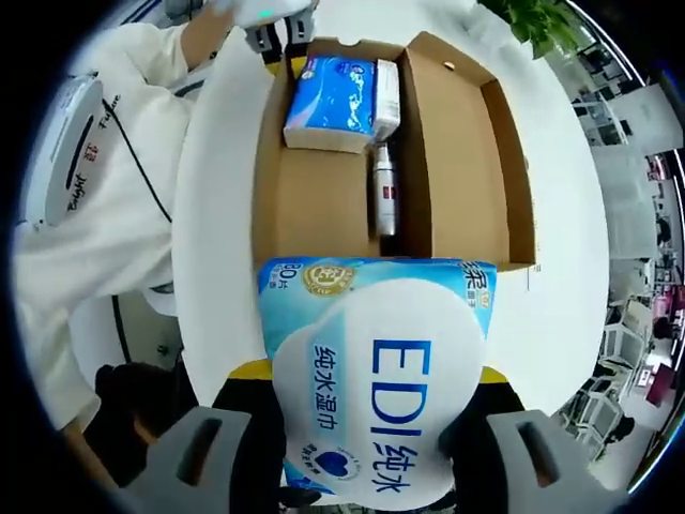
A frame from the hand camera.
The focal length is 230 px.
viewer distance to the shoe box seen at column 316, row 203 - 10.3 inches
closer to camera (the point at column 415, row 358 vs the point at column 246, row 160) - the point at column 415, row 358
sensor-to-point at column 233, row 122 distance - 9.5 inches
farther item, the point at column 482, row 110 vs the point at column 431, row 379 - the point at column 482, row 110
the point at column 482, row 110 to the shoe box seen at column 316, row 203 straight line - 11.2 inches
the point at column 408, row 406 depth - 2.4 inches
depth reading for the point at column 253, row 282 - 9.9 inches
